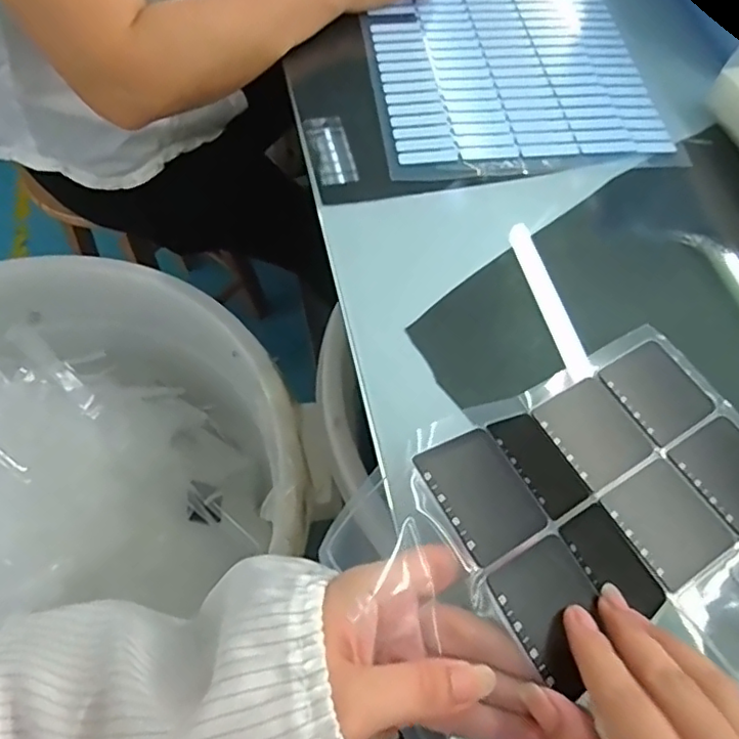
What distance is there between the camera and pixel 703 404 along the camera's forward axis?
0.356 meters

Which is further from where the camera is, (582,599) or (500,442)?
(500,442)

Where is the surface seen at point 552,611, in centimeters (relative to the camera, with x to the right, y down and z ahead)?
(7.8, 10.3, 25.5)

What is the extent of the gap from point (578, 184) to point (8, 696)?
0.463 meters

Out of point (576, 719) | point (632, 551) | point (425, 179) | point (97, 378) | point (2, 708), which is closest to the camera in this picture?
point (576, 719)

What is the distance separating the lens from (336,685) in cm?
21.0

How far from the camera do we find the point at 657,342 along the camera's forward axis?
372 millimetres

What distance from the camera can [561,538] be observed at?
279 mm

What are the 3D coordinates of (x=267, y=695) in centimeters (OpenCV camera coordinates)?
(-3.5, 11.3, 20.8)

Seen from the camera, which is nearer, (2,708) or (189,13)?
(2,708)

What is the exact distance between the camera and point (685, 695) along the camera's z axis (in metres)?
0.210

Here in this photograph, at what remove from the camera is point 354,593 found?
0.243m

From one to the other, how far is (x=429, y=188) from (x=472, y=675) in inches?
12.92

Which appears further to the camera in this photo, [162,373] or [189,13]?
[162,373]

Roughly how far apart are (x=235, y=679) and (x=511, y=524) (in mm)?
132

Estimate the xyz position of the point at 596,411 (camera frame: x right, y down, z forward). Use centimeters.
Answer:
(13.3, 2.5, 34.6)

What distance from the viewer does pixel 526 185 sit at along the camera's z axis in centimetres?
44.6

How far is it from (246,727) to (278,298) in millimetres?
1067

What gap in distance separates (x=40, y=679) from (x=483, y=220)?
0.371 m

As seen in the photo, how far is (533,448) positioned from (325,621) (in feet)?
0.481

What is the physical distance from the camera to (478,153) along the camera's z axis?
45.6cm

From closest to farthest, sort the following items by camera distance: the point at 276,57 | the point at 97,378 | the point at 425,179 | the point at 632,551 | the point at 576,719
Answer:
the point at 576,719 → the point at 632,551 → the point at 425,179 → the point at 276,57 → the point at 97,378

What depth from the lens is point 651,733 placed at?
7.82 inches
